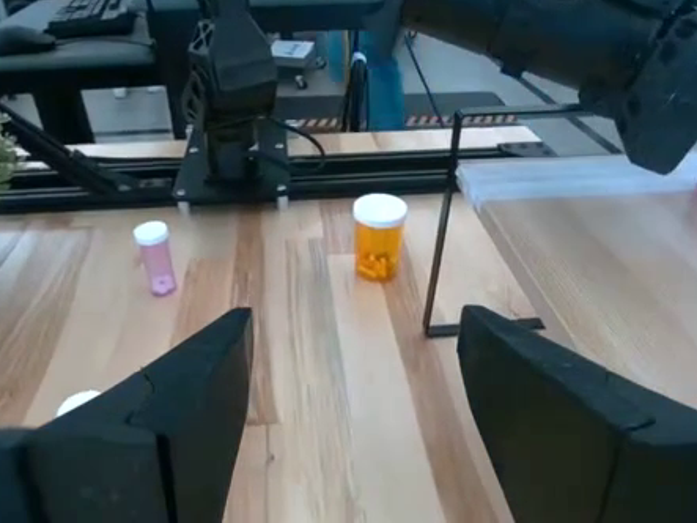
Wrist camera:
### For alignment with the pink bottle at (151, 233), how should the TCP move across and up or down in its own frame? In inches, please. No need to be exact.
Move 6 in left and 3 in down.

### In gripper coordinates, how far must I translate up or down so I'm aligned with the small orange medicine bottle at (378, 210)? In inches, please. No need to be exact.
You'd move 3 in down.

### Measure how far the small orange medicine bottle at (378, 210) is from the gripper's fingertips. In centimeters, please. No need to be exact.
33 cm away.

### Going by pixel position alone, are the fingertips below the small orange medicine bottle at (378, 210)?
Yes.

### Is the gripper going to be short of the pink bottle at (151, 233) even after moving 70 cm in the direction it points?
no

